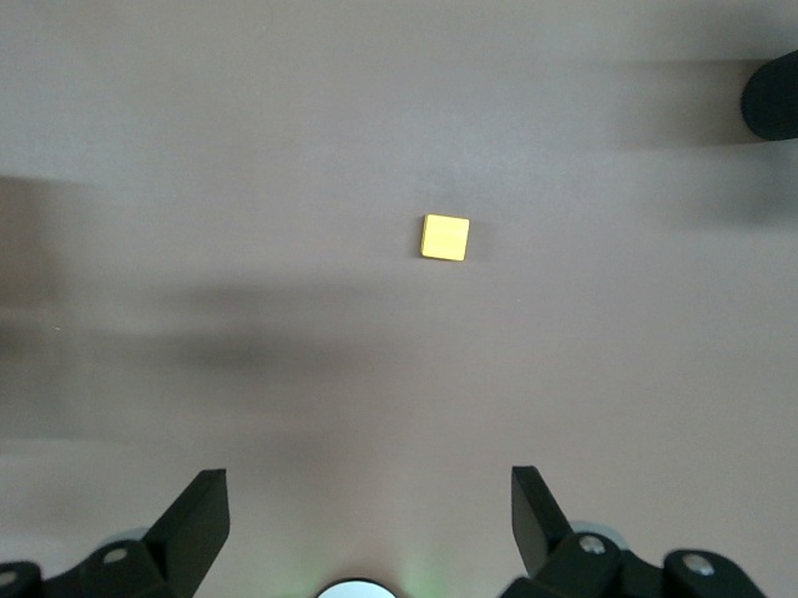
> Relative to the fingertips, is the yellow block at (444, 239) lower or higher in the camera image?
The yellow block at (444, 239) is higher in the camera image.
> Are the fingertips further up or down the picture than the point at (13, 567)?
In the picture, the fingertips appear further up.
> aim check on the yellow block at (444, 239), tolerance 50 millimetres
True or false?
false
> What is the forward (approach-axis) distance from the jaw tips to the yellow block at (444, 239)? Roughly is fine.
The yellow block at (444, 239): 42 centimetres.
